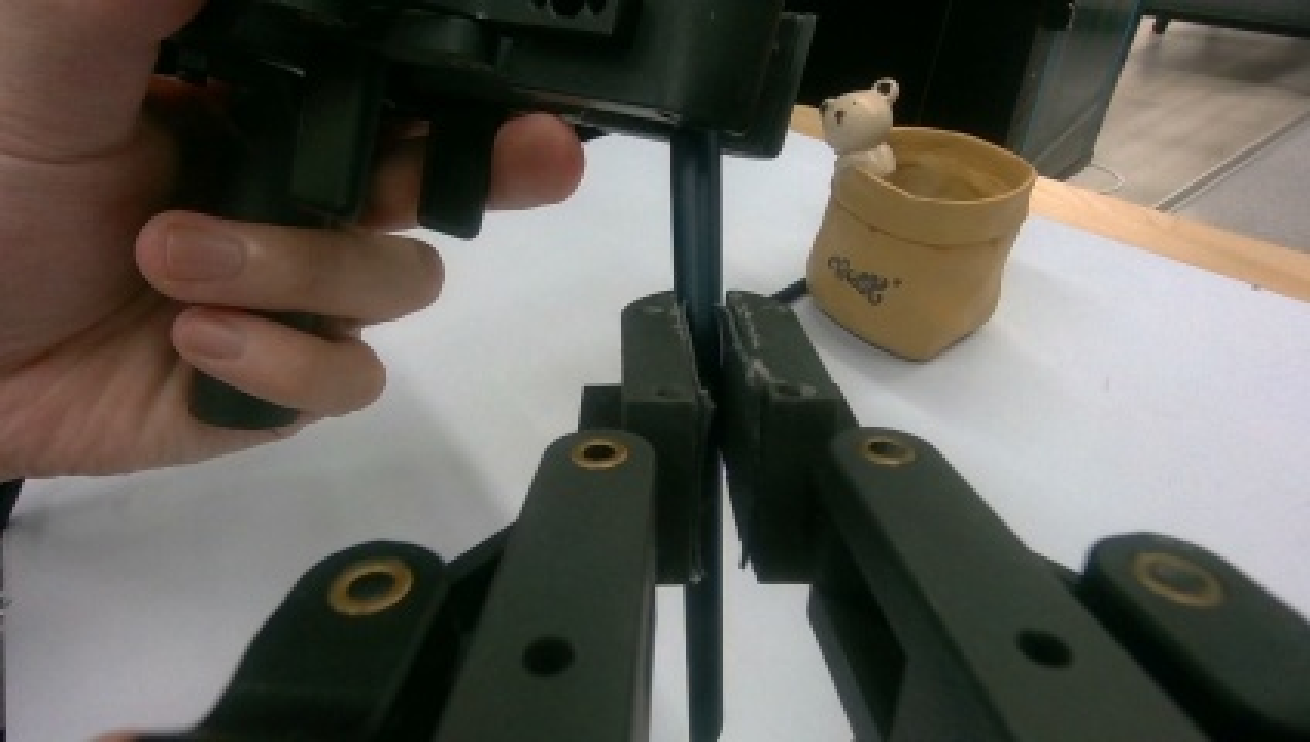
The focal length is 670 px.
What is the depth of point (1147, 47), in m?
3.007
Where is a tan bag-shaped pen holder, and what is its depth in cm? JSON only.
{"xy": [922, 224], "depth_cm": 25.5}
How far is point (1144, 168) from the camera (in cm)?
204.0
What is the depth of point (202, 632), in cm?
21.1
